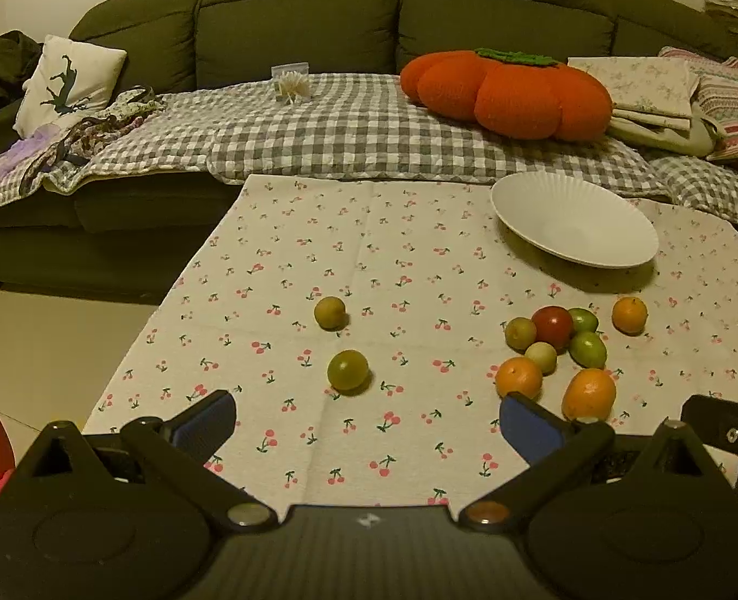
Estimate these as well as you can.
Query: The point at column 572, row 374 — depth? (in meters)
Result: About 0.301 m from the camera.
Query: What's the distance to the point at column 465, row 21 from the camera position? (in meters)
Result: The point at column 465, row 21 sits about 0.849 m away.
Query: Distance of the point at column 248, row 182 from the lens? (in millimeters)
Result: Depth: 542 mm.
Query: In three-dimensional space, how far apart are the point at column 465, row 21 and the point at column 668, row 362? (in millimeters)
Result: They're about 954 mm apart.
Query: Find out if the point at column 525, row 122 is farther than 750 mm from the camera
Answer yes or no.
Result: No
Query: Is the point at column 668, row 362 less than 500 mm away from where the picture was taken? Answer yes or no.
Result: Yes
